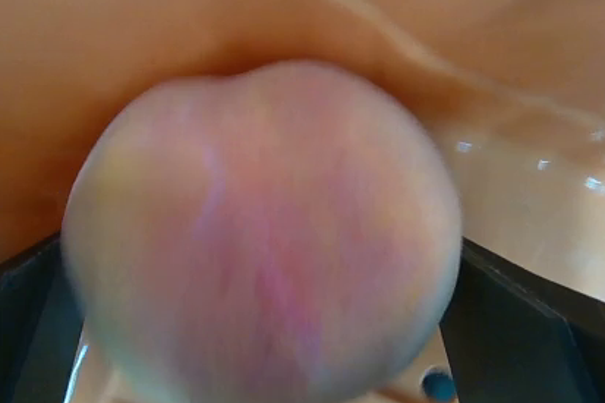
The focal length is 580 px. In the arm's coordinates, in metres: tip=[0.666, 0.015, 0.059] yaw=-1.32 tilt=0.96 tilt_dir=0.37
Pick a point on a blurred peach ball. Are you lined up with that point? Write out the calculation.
Blurred peach ball: pixel (265, 260)
Where the gripper would land if lowered straight down: (261, 243)
Offset right in the image ≈ 0.009 m
Offset up in the image ≈ -0.001 m
Image right, in the arm's axes = (cos(yaw), sin(yaw)) = (cos(-1.32), sin(-1.32)) = (0.248, -0.969)
Image up, in the arm's axes = (-sin(yaw), cos(yaw)) = (0.969, 0.248)
Move = offset right · image right + offset up · image up = 0.009 · (0.248, -0.969) + (-0.001) · (0.969, 0.248) = (0.001, -0.009) m
Goal = tip + move = (0.666, 0.015) + (0.001, -0.009) = (0.667, 0.006) m
Length of the move = √(0.001² + (-0.009)²) = 0.009 m
Lined up (within 0.02 m)? 0.009 < 0.02, so yes
